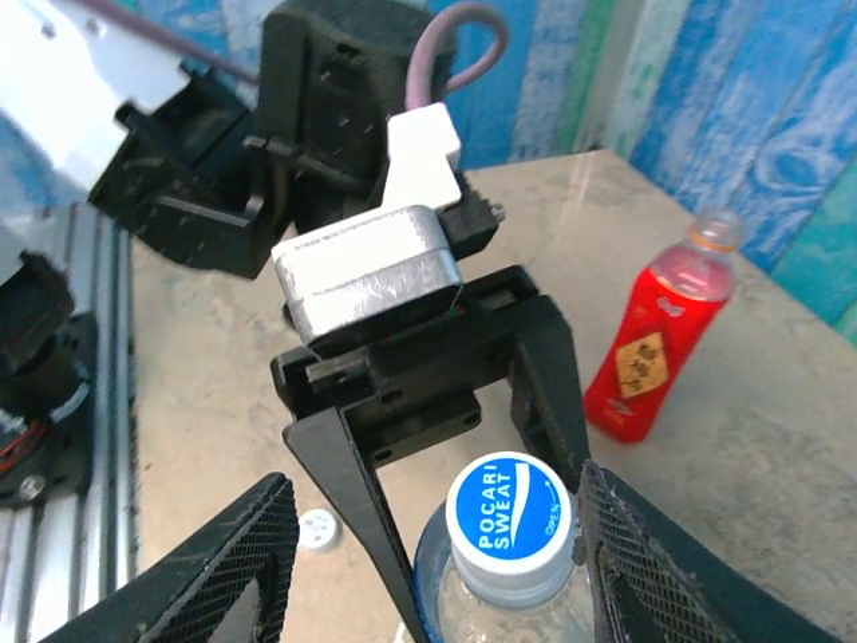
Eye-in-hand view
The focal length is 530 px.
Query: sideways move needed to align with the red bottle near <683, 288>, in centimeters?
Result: right by 16.2 centimeters
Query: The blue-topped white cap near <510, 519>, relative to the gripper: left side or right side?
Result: right
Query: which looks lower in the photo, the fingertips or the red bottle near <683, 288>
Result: the fingertips
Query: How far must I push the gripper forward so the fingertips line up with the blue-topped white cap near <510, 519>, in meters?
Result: approximately 0.015 meters
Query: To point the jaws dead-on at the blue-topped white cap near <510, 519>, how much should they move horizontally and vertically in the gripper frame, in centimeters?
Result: right by 1.7 centimeters, down by 2.2 centimeters
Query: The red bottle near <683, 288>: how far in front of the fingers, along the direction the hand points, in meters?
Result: approximately 0.244 meters
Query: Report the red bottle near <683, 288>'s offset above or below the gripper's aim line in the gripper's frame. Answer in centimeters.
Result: down by 6.8 centimeters
